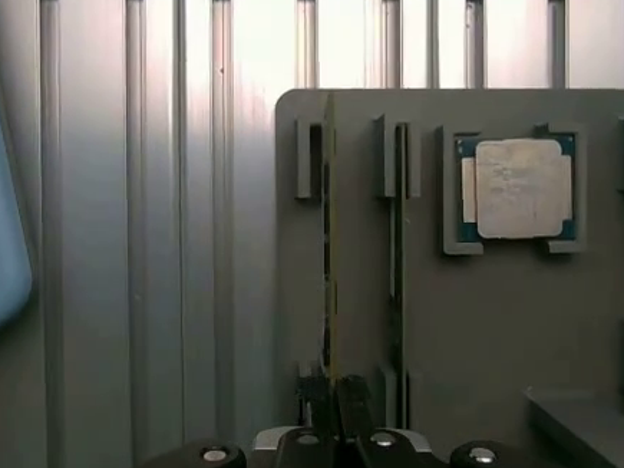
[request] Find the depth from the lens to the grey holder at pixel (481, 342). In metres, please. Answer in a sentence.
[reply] From where the picture was taken, the grey holder at pixel (481, 342) is about 0.27 m away.
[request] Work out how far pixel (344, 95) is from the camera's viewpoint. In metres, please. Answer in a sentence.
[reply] The estimated depth of pixel (344, 95) from the camera is 0.26 m.
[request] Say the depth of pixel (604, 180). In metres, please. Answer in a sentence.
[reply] Seen from the camera, pixel (604, 180) lies at a depth of 0.27 m.
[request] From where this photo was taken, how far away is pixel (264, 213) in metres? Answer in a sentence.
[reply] The depth of pixel (264, 213) is 0.26 m.
